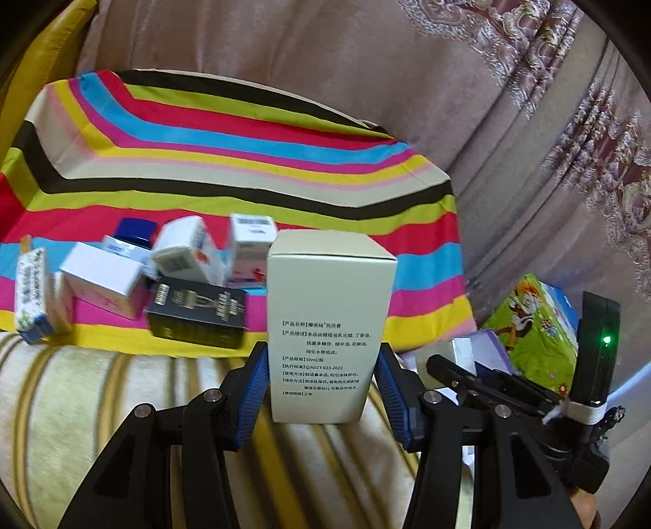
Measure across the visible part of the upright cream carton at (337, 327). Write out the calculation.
Real span ≈ 4.8 cm
Edges: (267, 326), (384, 329)
Span in the image = √((384 - 267)² + (329 - 326)²) = 117 px
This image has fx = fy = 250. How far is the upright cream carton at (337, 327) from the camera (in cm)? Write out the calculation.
Depth = focal length · real span / span in the image = 250 · 4.8 / 117 = 10.3 cm
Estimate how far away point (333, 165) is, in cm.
56.9
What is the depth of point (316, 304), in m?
0.095
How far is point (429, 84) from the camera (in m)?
0.477
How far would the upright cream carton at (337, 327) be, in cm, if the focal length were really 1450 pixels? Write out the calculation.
Depth = focal length · real span / span in the image = 1450 · 4.8 / 117 = 59.5 cm
